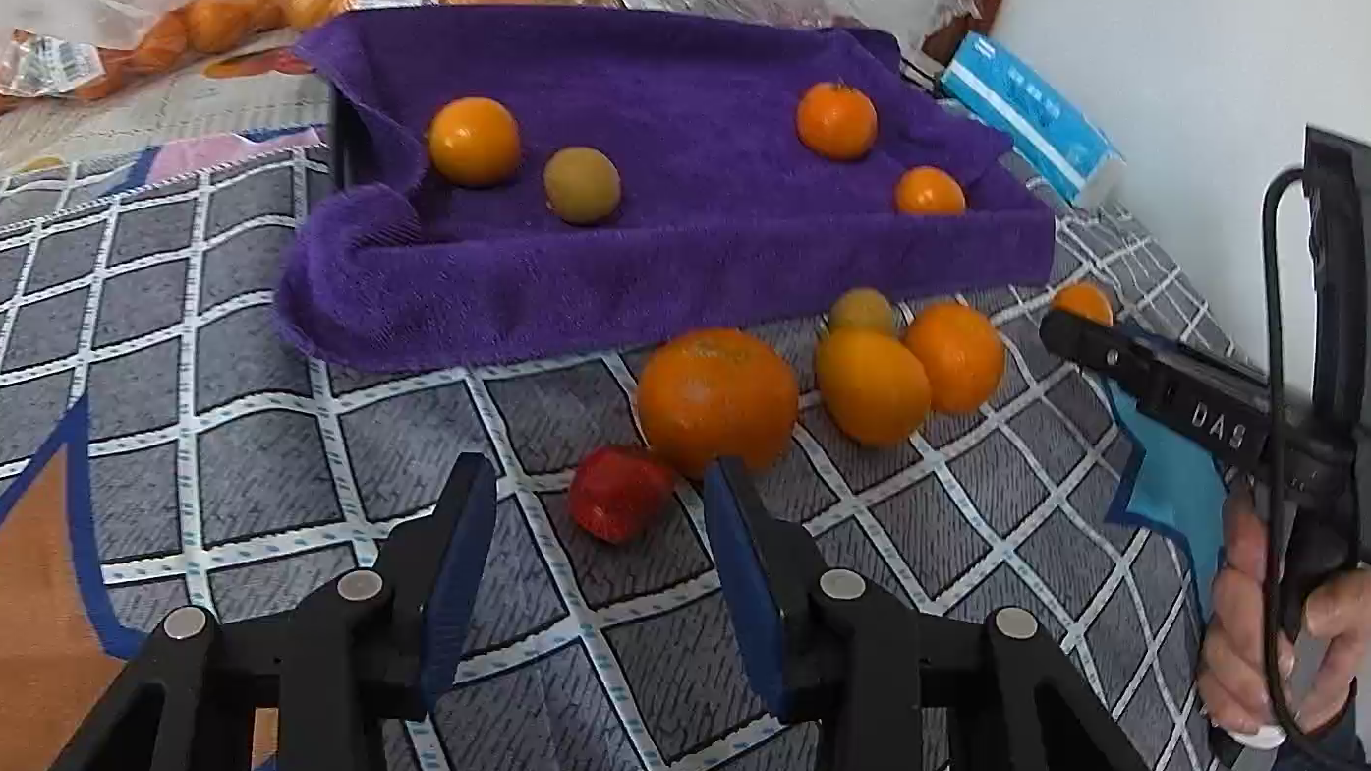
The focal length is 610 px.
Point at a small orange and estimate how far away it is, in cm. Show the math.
Location: (475, 141)
Endpoints: (428, 149), (519, 135)
Apparent span = √((519 - 428)² + (149 - 135)²) = 92 px
Actual span ≈ 3.3 cm
Depth = focal length × actual span / apparent span = 610 × 3.3 / 92 = 21.9 cm
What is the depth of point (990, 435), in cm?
18.0
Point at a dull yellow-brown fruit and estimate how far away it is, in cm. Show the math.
Location: (579, 176)
Endpoints: (544, 185), (620, 185)
Apparent span = 620 - 544 = 76 px
Actual span ≈ 2.6 cm
Depth = focal length × actual span / apparent span = 610 × 2.6 / 76 = 20.9 cm
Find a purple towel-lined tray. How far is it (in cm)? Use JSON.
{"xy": [737, 225], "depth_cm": 17.4}
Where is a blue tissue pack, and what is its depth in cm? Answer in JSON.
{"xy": [989, 79], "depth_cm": 37.7}
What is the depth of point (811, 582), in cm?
7.7
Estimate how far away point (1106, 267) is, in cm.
27.8
